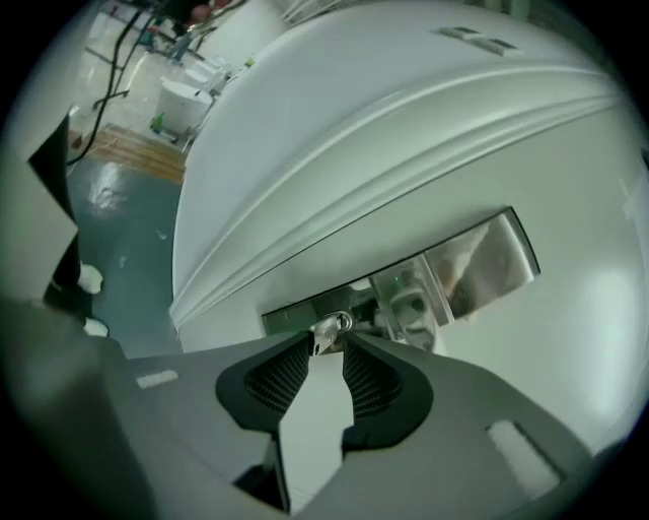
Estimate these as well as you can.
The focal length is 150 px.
- the surface at x=220, y=289-the surface at x=270, y=298 closer to camera: the surface at x=270, y=298
- far object the surface at x=220, y=198 vs the surface at x=445, y=229: the surface at x=220, y=198
- the surface at x=361, y=284 depth from viewpoint: 14.2 centimeters
- the surface at x=454, y=169 camera depth: 10.6 centimeters
